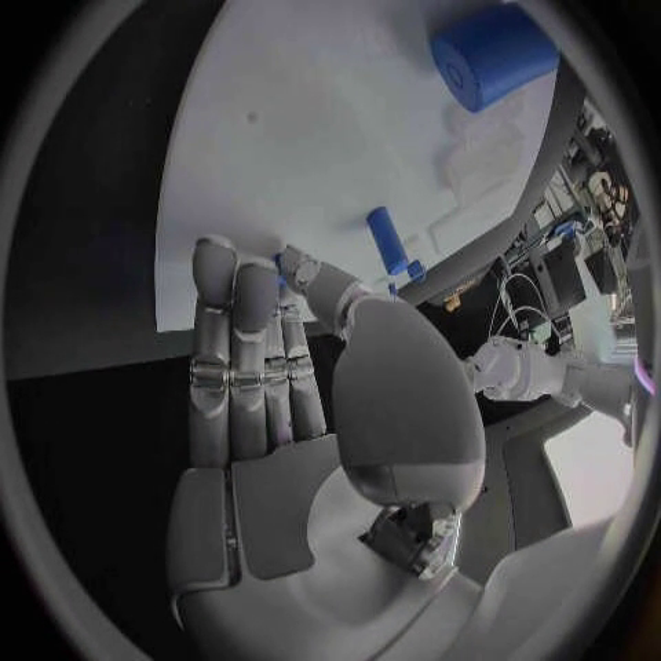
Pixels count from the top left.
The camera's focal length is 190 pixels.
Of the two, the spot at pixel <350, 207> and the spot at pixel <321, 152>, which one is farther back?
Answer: I'd go with the spot at pixel <350, 207>.
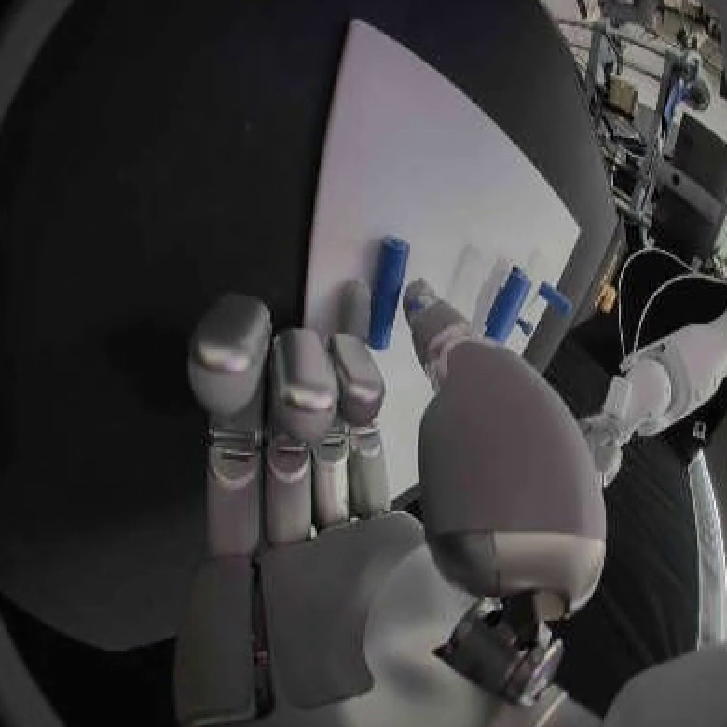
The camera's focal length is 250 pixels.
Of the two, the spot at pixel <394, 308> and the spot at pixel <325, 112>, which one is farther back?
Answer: I'd go with the spot at pixel <394, 308>.
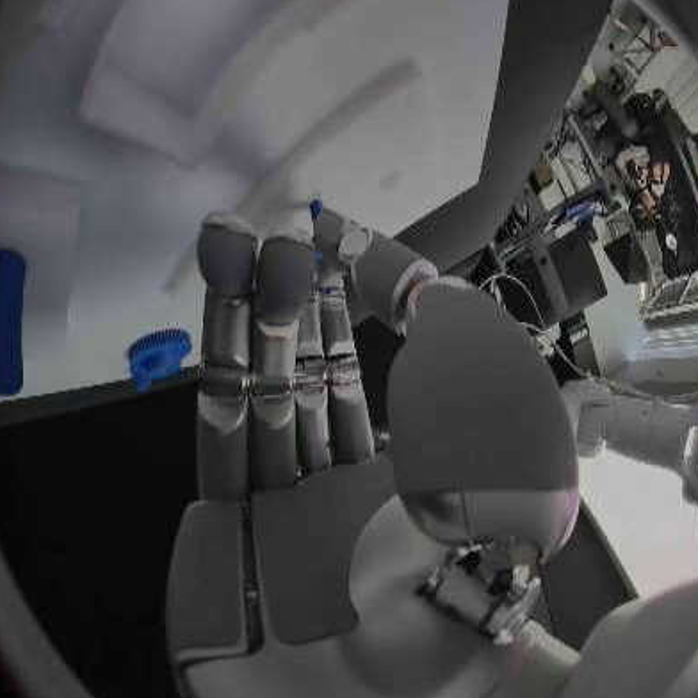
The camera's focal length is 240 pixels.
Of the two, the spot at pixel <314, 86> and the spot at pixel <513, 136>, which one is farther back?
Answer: I'd go with the spot at pixel <513, 136>.
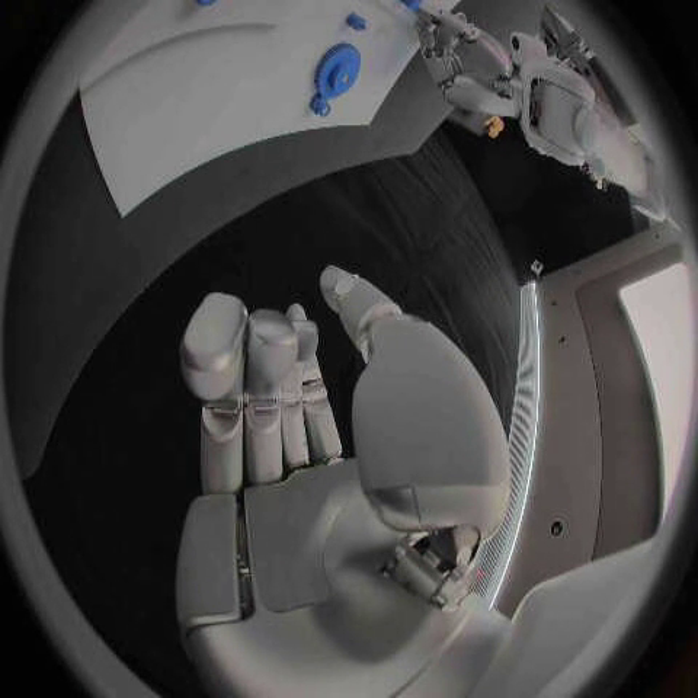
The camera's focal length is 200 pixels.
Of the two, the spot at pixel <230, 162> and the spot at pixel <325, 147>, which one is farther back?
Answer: I'd go with the spot at pixel <325, 147>.
